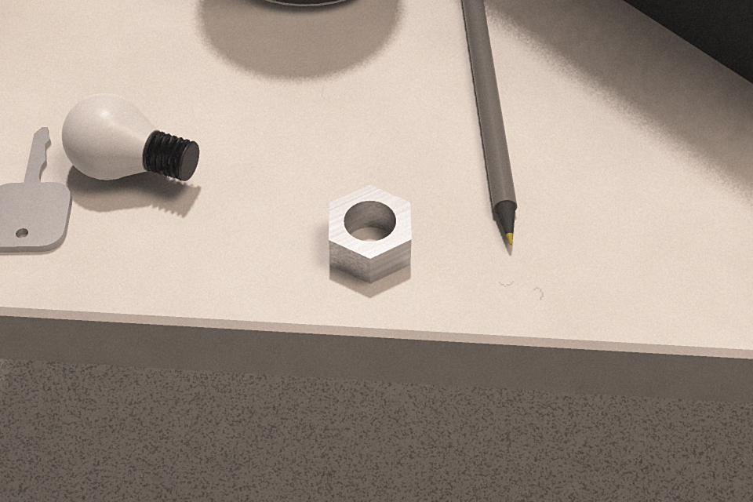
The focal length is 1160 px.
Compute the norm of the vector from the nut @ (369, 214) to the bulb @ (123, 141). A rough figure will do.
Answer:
82mm
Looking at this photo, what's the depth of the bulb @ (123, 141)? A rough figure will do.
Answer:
373mm
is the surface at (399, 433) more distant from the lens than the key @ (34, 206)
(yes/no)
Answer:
Yes
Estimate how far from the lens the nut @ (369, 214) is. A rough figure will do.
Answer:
375mm
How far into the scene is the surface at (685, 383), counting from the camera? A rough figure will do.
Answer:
365mm
